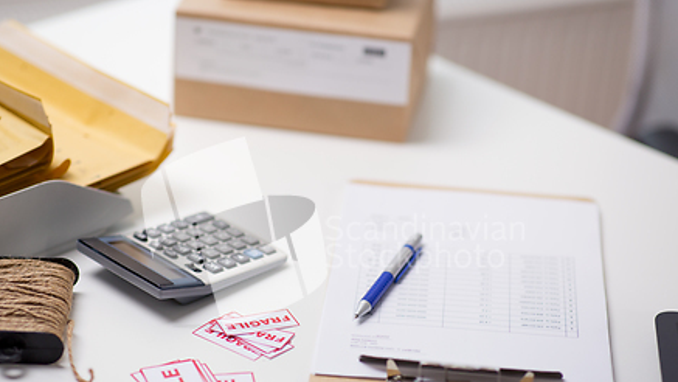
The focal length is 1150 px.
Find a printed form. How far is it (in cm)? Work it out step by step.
Pixel: (469, 284)
Edge pixels: (332, 269), (605, 303)
Size in pixels = sqrt((605 - 332)^2 + (303 - 269)^2) = 275 px
True size: about 21.6 cm
Depth = focal length * true size / size in pixels = 1150 * 21.6 / 275 = 90.3 cm
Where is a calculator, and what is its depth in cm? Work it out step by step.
Pixel: (185, 256)
Edge pixels: (83, 253), (286, 256)
Size in pixels = sqrt((286 - 83)^2 + (256 - 253)^2) = 203 px
True size: about 15.9 cm
Depth = focal length * true size / size in pixels = 1150 * 15.9 / 203 = 90.1 cm
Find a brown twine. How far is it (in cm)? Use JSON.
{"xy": [24, 300], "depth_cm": 80.9}
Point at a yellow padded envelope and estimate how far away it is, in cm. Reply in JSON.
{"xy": [84, 109], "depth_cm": 103.9}
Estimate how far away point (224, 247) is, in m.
0.92
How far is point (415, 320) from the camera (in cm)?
86.1
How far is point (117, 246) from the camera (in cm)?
90.3
